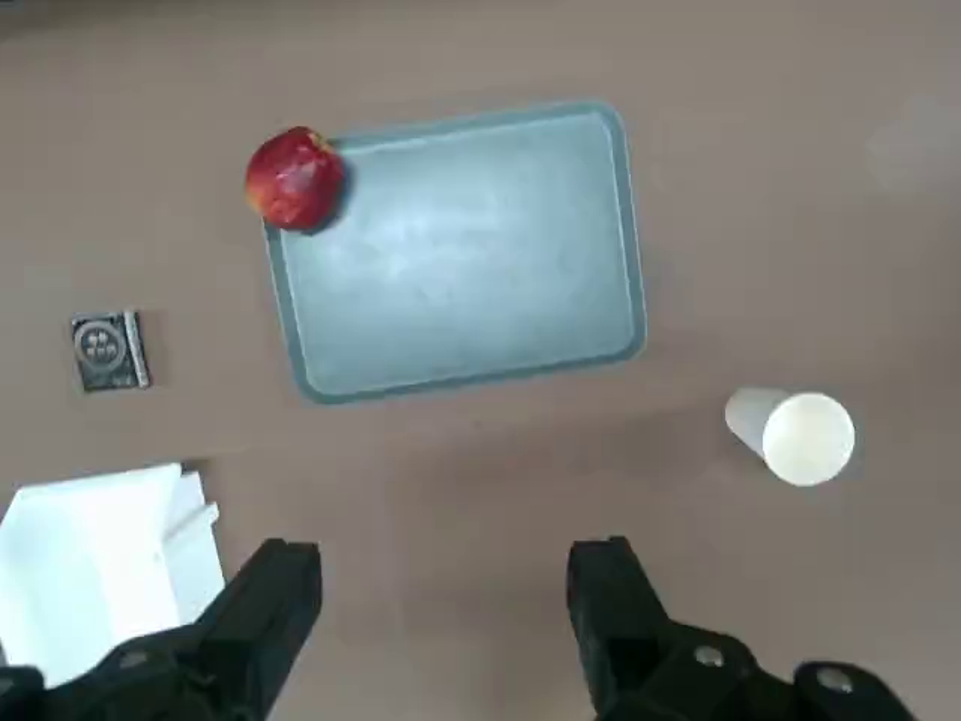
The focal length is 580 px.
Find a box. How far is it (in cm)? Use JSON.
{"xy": [98, 571], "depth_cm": 59.6}
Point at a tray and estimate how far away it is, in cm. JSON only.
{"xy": [467, 248], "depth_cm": 56.3}
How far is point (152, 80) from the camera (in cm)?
54.2
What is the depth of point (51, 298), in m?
0.567
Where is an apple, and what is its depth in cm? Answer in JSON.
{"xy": [296, 179], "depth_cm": 51.2}
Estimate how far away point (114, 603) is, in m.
0.604
